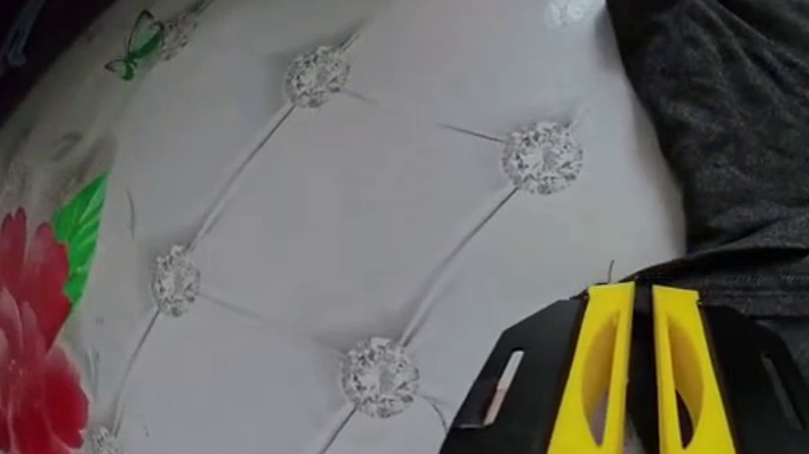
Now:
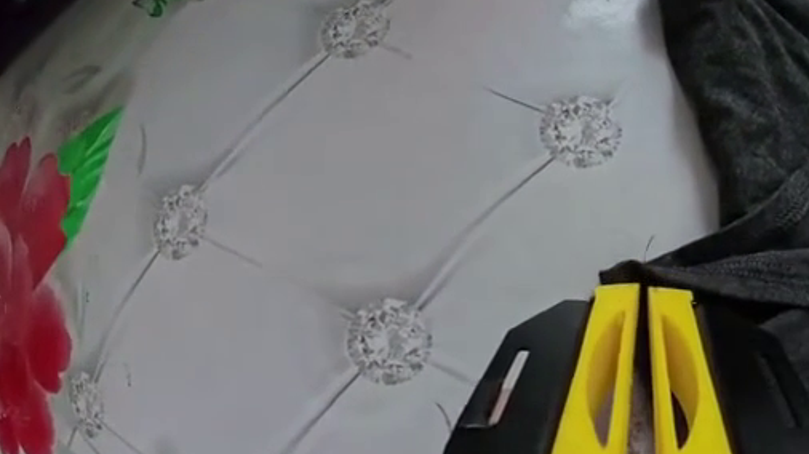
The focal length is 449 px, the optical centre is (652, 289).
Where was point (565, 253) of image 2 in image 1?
[534, 280]
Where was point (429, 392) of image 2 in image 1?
[420, 422]
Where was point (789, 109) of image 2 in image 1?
[751, 113]
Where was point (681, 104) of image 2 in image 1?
[641, 120]
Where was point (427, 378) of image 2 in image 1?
[418, 408]
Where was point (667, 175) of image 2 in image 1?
[630, 193]
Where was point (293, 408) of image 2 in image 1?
[299, 445]
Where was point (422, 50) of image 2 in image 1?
[383, 92]
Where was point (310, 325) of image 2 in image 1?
[306, 368]
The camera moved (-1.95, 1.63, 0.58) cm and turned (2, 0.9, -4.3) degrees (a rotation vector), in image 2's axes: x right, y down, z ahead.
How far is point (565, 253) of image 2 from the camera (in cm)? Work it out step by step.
Same point in image 1: (534, 280)
Lens distortion: small
Without the rotation = (534, 280) rotated by (-2, -0.9, 4.3) degrees = (527, 287)
Disparity in x = 527 - 565 = -38 px
Pixels from centre = 527 - 652 = -125 px
Depth = (focal length × move right - pixels from centre × move ahead) / disparity = (449 × (-1.95) - (-125) × 0.58) / (-38) = (-875.55 - (-72.5)) / (-38) = -803.05 / (-38) = 21.1 cm
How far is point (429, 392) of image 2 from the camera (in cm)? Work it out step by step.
Same point in image 1: (420, 422)
Lens distortion: too large to triangulate
Depth ≈ 19.3 cm
